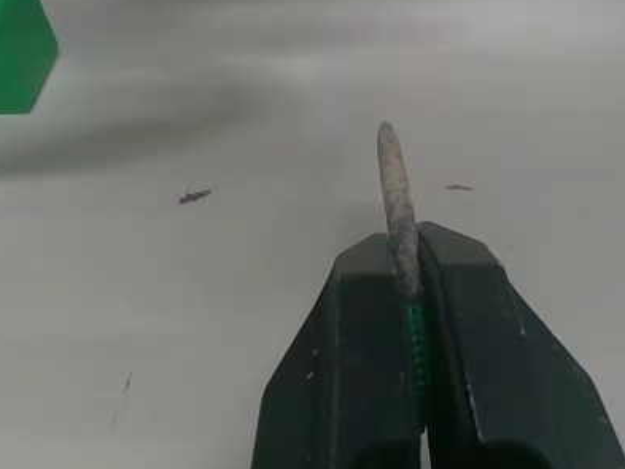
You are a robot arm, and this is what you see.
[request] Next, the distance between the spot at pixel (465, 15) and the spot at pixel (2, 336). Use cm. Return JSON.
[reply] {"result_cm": 15}
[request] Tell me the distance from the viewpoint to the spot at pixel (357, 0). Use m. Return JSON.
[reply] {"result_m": 0.19}
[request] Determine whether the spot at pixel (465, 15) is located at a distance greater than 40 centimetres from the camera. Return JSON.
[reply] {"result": false}
